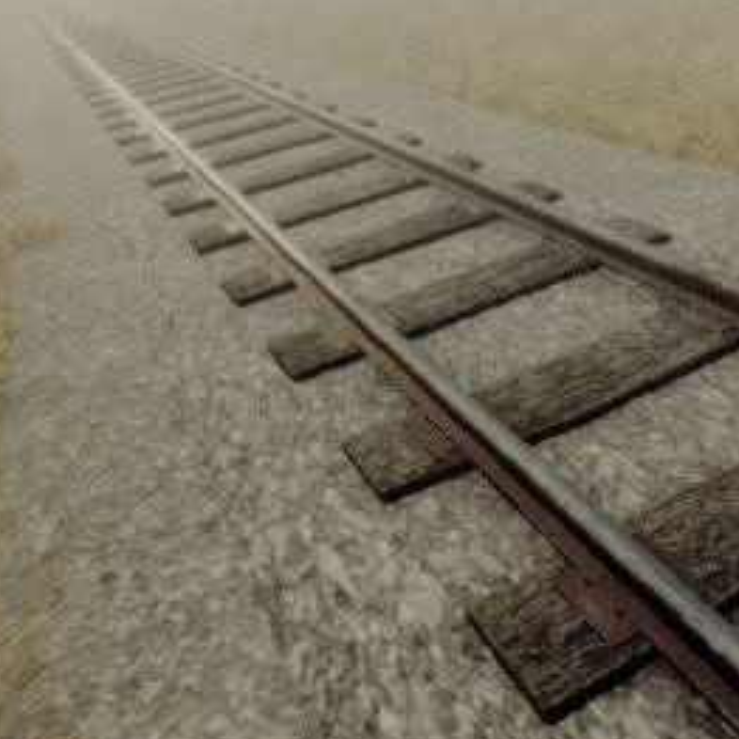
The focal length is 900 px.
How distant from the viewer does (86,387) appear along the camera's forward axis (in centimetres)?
571

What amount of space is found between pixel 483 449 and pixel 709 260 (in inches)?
87.0

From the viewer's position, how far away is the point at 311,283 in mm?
5809

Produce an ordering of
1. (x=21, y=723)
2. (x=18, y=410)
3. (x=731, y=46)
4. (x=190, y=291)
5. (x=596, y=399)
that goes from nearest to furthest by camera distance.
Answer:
(x=21, y=723) → (x=596, y=399) → (x=18, y=410) → (x=190, y=291) → (x=731, y=46)

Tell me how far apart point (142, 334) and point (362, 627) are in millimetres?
3457

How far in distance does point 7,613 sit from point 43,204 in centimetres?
666

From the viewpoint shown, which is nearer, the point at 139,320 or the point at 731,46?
the point at 139,320

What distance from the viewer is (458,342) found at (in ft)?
16.2

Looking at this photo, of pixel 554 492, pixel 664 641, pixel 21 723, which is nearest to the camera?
pixel 664 641

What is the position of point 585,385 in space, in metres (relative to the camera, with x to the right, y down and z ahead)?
(1.00, 0.04, 4.19)

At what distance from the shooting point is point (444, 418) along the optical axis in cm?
415

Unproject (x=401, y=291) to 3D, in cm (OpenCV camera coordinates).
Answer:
(21, -52, 563)

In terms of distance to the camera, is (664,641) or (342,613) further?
(342,613)

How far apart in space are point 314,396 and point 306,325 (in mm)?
854

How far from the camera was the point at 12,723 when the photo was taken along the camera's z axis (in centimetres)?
362

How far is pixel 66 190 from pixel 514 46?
8.01 m

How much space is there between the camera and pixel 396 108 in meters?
10.8

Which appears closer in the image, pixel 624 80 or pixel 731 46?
pixel 624 80

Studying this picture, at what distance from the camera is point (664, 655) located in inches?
112

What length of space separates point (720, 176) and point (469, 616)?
4.95 m

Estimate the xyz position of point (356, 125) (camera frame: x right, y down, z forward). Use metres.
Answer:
(-0.12, -2.47, 8.77)

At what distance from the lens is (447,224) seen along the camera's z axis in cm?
635

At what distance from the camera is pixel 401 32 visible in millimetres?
17151
